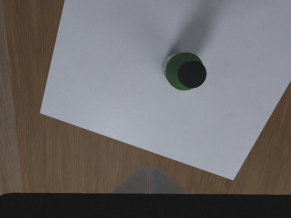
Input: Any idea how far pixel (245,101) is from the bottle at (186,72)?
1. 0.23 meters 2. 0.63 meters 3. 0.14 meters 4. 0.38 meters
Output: 1
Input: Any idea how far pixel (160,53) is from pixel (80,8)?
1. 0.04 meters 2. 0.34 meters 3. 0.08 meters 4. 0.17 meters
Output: 4
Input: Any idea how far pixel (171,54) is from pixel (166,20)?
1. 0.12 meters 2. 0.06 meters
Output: 2
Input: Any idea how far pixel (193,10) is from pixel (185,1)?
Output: 0.02 meters
